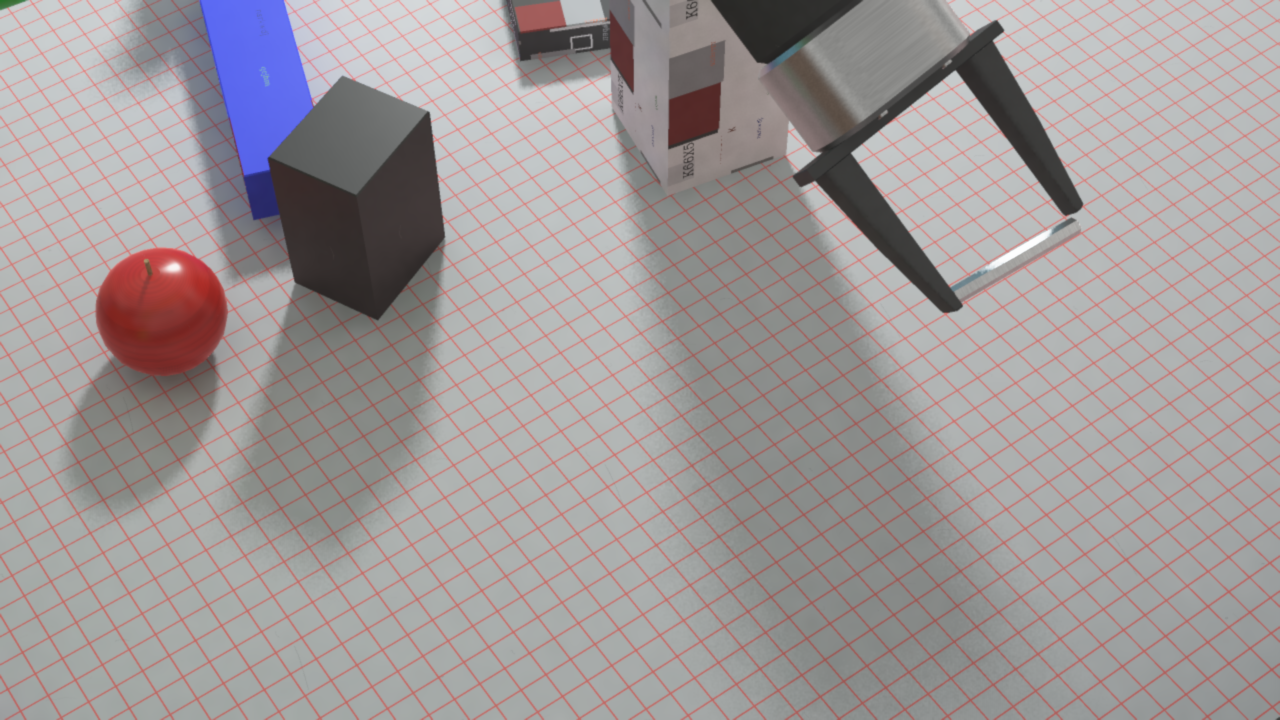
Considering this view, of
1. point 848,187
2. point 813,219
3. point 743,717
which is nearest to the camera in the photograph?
point 848,187

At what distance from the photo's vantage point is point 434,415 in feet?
3.412

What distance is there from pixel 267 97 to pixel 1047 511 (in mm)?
477

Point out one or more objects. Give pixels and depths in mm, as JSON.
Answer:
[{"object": "box", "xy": [359, 196], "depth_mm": 1000}]

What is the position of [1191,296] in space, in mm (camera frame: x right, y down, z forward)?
(293, -34, 1085)

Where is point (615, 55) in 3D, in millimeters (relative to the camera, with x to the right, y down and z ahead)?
(-14, -168, 1128)

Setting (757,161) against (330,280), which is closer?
(330,280)

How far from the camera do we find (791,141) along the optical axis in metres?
1.153

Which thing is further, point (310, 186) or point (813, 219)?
point (813, 219)

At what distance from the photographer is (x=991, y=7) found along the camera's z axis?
47.97 inches

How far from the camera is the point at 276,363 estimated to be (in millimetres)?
1060

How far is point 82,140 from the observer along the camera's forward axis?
3.793 feet

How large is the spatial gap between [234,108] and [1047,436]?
472 millimetres

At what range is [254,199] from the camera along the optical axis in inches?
43.54

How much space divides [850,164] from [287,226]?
360 mm

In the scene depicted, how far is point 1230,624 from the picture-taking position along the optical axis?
96.5 cm

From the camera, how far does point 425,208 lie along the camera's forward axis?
3.521 feet

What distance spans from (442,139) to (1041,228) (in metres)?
0.337
